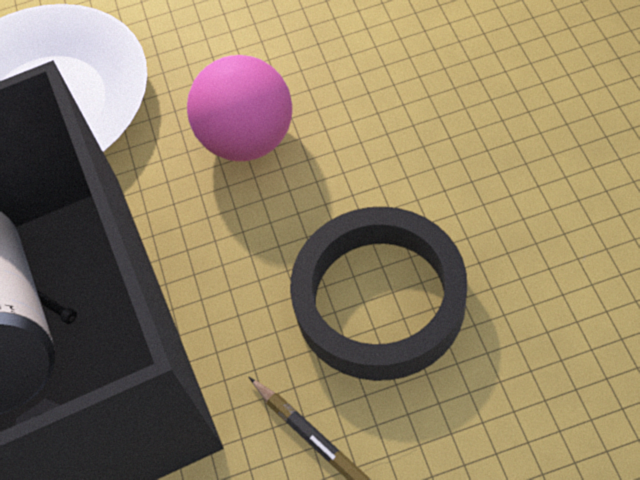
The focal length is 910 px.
Query: camera to the bolt at (58,309) distance pls
Result: 54.4 cm
Query: camera to the ball at (239,108) distance pls
Result: 54.2 cm
Query: camera to the spot at pixel (75,8) distance pls
Result: 65.1 cm
Query: camera to the spot at pixel (126,303) distance pls
Result: 54.9 cm
